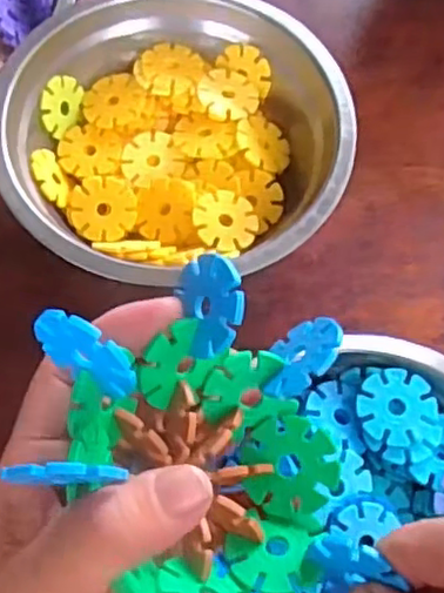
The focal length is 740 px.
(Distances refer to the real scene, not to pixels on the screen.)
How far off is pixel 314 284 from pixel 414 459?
102mm

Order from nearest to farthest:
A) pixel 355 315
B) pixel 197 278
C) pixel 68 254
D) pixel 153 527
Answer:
pixel 153 527
pixel 197 278
pixel 68 254
pixel 355 315

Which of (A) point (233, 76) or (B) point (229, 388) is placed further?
(A) point (233, 76)

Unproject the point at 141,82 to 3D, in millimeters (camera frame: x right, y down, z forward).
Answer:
(-41, -107, 381)

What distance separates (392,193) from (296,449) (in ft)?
0.630

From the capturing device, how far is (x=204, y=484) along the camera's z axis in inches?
7.25

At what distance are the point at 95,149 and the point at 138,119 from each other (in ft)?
0.089

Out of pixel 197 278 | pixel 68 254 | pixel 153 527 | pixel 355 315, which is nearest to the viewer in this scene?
pixel 153 527

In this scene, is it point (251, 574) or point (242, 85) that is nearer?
point (251, 574)

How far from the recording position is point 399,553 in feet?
0.667

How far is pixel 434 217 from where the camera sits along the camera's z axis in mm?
389

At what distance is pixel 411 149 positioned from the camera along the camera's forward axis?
0.403 meters

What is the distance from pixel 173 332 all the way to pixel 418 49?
0.893 ft

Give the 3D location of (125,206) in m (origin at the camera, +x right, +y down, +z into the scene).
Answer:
(-0.047, -0.044, 0.362)

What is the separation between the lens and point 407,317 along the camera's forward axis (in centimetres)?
36.2

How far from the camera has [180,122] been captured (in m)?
0.384

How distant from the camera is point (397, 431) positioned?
0.305 meters

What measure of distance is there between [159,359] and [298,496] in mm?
63

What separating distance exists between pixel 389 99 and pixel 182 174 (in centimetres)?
12.1

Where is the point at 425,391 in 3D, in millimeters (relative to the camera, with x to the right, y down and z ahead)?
(83, 40, 311)

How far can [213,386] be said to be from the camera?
24.1cm

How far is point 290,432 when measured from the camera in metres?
0.243

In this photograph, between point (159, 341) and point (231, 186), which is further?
point (231, 186)
